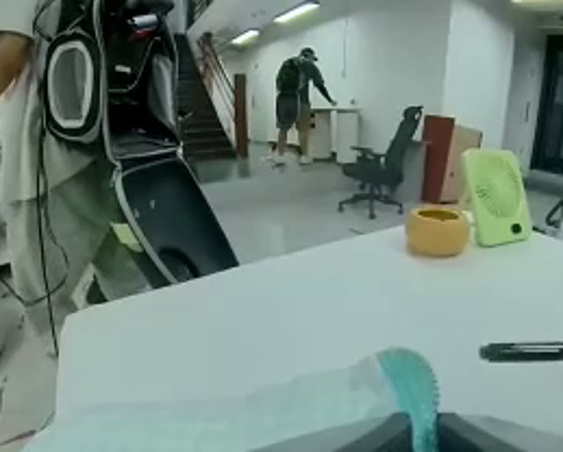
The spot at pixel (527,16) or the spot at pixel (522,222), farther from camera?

the spot at pixel (527,16)

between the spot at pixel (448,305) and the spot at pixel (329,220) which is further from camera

the spot at pixel (329,220)

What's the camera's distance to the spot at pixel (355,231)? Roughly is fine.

about 104 inches

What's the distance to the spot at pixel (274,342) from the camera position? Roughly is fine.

about 11 inches

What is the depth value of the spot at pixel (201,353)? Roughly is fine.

about 11 inches

